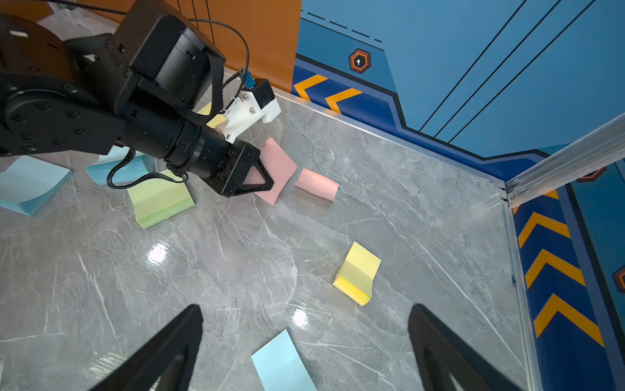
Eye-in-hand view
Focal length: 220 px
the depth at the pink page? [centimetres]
41 centimeters
